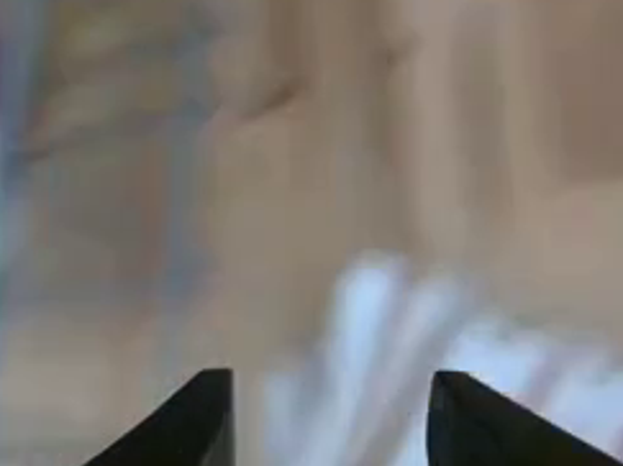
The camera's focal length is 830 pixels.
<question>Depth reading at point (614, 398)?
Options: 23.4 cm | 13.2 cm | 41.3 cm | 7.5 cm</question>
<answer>23.4 cm</answer>
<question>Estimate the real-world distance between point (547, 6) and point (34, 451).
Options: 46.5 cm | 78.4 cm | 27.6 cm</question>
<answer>27.6 cm</answer>
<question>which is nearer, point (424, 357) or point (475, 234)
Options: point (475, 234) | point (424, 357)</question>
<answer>point (424, 357)</answer>
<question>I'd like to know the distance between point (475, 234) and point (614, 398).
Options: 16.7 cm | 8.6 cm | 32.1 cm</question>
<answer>8.6 cm</answer>
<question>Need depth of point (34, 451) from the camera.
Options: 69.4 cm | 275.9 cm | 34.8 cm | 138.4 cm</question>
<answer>34.8 cm</answer>
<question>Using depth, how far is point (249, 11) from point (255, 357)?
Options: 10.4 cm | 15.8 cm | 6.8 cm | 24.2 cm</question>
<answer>15.8 cm</answer>
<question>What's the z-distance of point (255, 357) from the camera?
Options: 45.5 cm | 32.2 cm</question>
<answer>32.2 cm</answer>
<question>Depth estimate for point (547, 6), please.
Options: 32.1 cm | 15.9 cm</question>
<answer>32.1 cm</answer>
